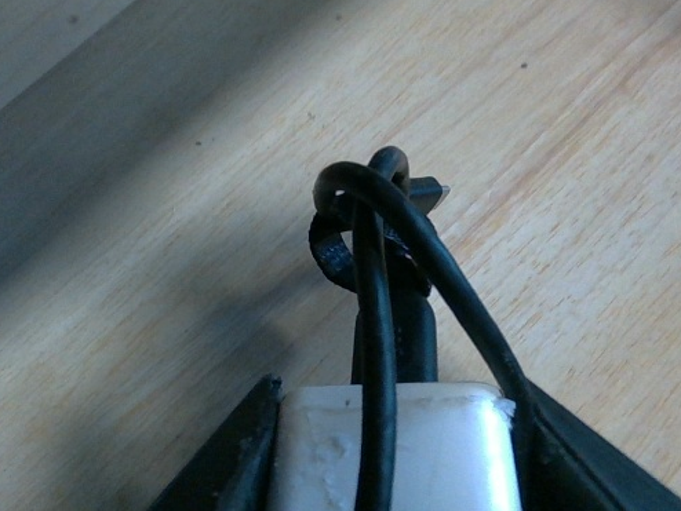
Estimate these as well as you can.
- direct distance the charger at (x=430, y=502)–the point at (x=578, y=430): 2.5 centimeters
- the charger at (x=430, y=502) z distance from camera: 7.1 centimeters
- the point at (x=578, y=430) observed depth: 8.0 centimeters
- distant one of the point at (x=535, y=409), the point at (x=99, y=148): the point at (x=99, y=148)
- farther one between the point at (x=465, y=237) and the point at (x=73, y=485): the point at (x=465, y=237)
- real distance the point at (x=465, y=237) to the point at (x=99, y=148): 11.6 centimeters
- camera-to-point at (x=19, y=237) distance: 16.2 centimeters
